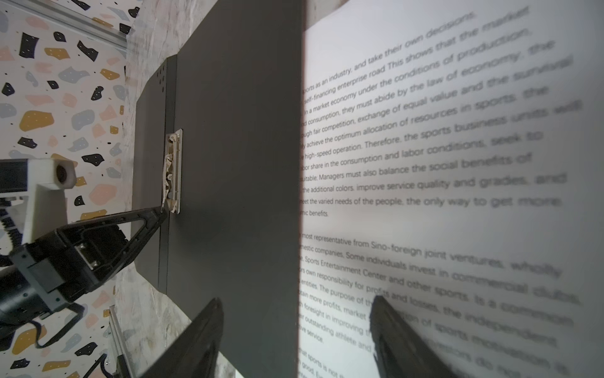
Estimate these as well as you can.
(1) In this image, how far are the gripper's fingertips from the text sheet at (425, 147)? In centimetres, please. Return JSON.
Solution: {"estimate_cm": 8.4}
